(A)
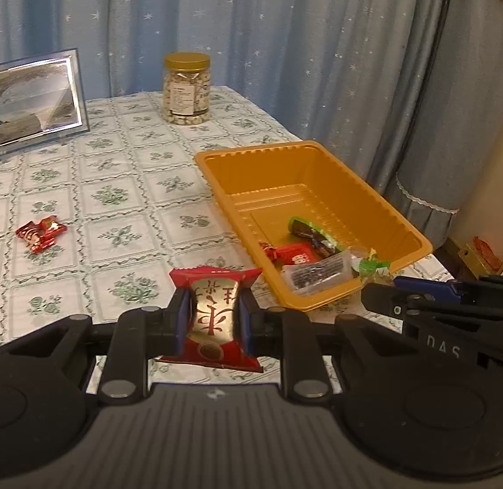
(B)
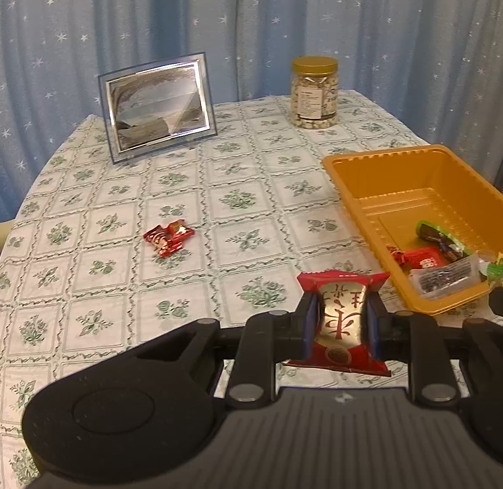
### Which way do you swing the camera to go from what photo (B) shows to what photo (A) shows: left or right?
right

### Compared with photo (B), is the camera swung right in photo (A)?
yes

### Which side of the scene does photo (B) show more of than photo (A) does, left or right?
left

